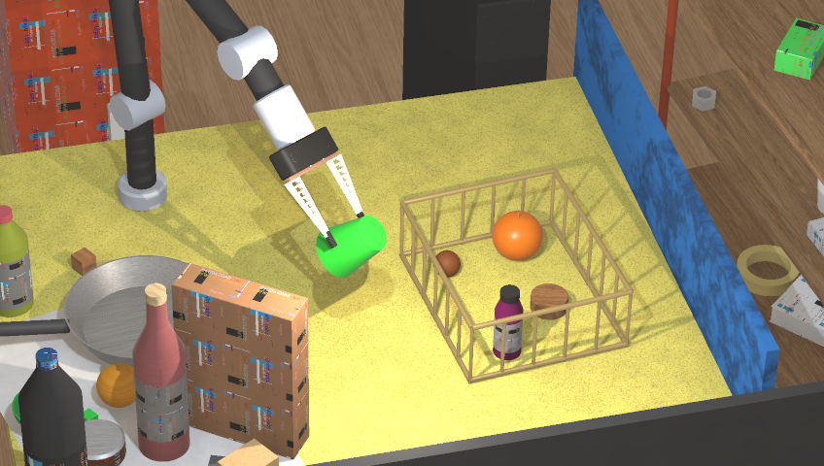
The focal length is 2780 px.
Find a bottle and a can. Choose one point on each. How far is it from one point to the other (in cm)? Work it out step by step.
Bottle: pixel (160, 383), depth ≈ 398.5 cm
Can: pixel (104, 443), depth ≈ 406.2 cm
Difference across the image ≈ 12.7 cm
Depth difference = 406.2 - 398.5 = 7.7 cm
Total distance = √(difference across the image² + depth difference²) = √(12.7² + 7.7²) = 14.9 cm
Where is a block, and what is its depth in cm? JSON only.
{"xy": [83, 261], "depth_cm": 438.5}
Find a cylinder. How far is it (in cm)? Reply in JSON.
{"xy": [548, 299], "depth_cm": 433.6}
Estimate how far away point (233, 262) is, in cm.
443.2
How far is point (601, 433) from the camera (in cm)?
372.9
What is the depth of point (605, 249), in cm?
429.3
